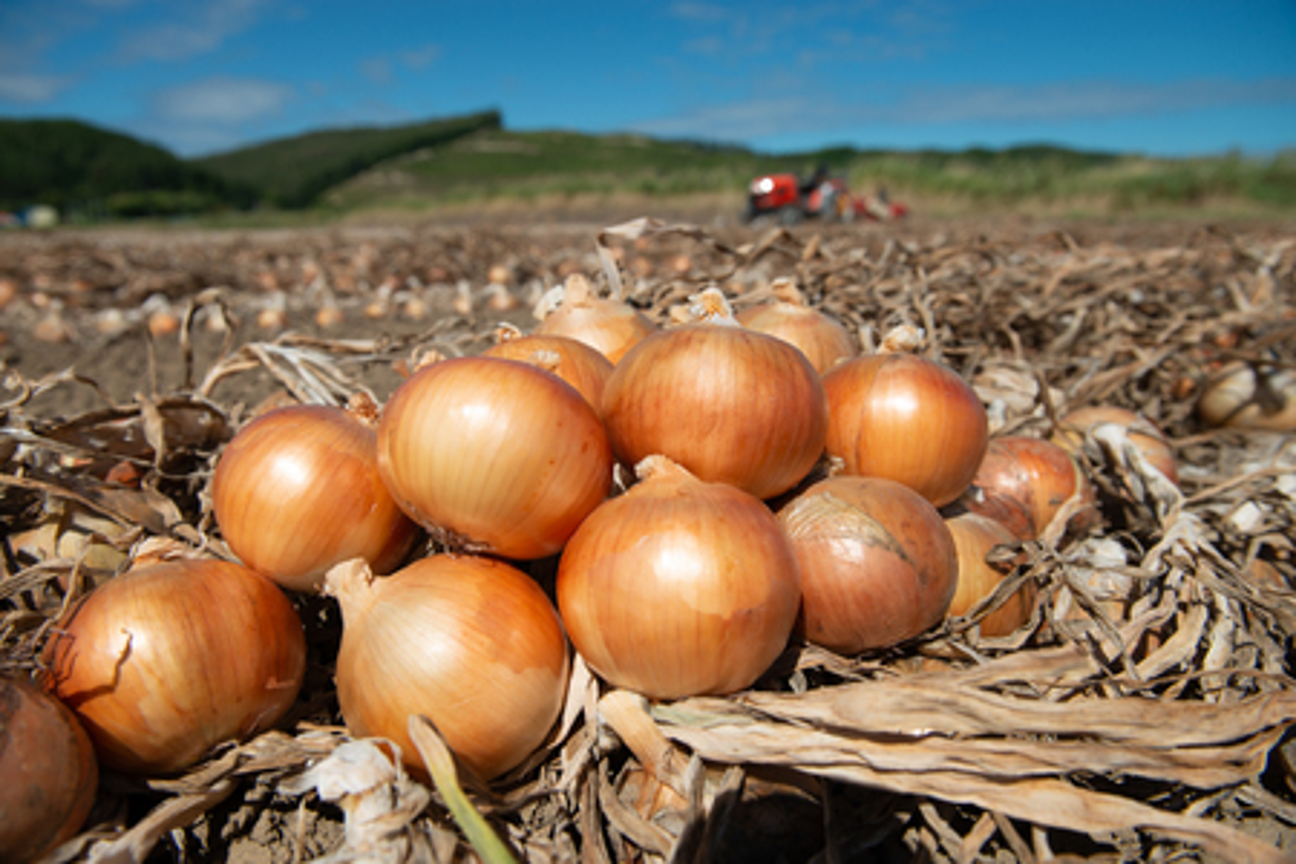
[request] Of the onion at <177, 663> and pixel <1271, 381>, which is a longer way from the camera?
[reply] Pixel <1271, 381>, by depth.
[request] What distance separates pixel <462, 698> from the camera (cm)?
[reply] Approximately 28.2 cm.
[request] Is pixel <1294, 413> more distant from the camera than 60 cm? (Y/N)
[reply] N.
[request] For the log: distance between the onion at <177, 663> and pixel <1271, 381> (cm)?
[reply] Straight line: 47.5 cm.
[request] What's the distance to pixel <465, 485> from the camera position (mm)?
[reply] Close to 285 mm.
